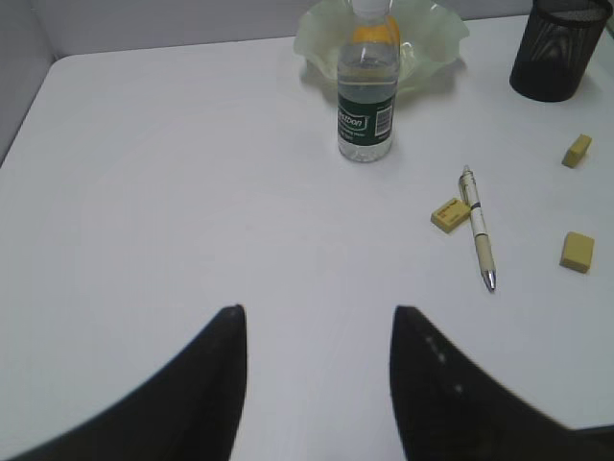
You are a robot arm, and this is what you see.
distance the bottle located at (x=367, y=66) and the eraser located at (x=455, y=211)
0.156 m
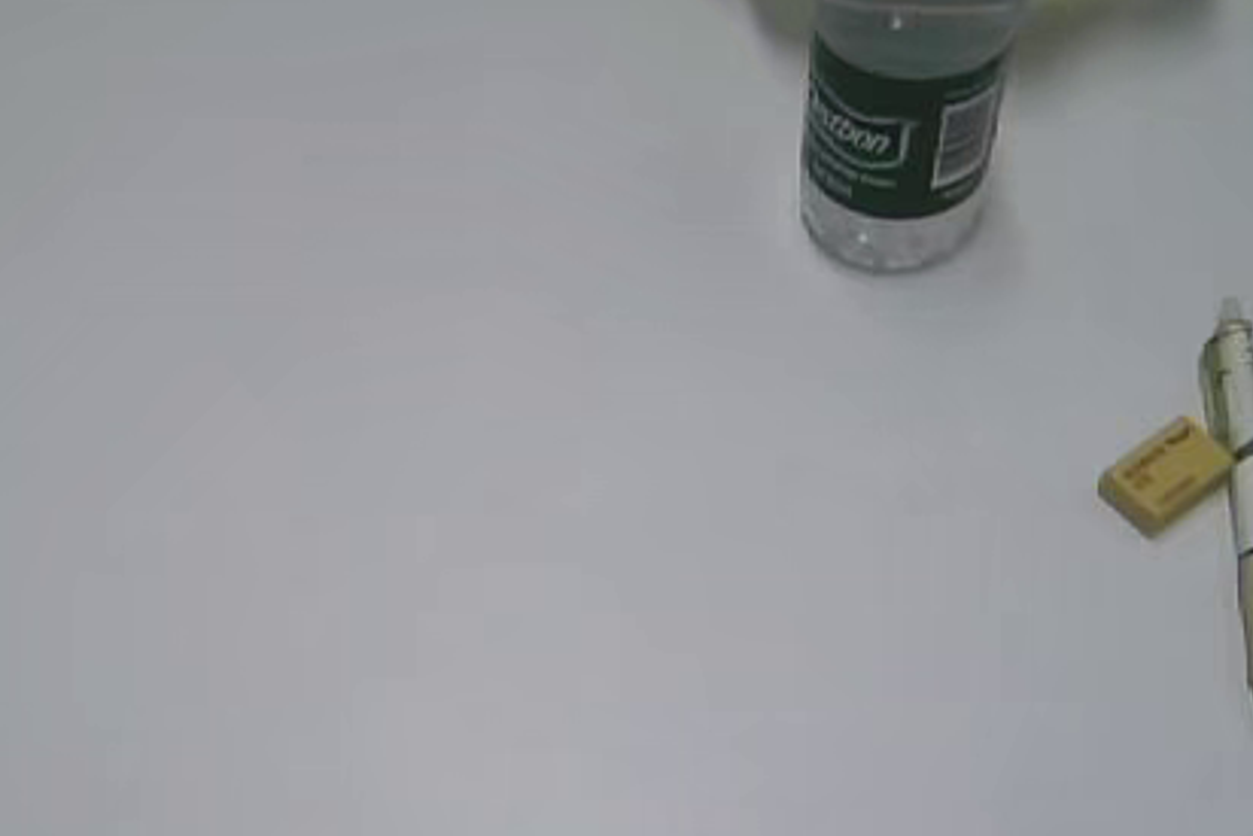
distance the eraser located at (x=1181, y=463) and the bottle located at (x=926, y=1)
0.143 m
